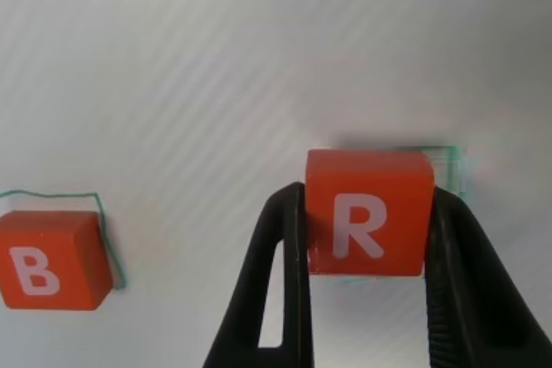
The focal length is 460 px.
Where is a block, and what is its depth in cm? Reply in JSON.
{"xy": [46, 251], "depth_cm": 14.0}
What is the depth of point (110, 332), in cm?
17.1
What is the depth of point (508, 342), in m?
0.08
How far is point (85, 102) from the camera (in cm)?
13.5
